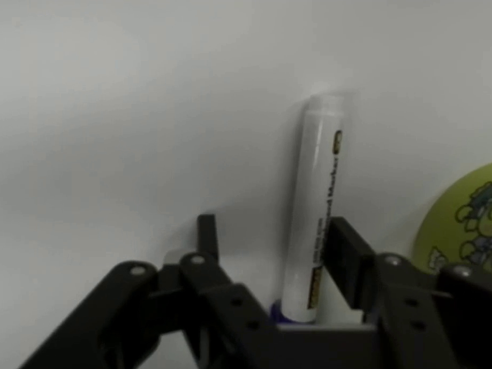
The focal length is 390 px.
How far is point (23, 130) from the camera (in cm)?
15.6
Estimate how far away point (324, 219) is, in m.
0.159
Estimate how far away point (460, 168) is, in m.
0.171
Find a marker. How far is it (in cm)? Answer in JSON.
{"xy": [322, 122], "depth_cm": 15.0}
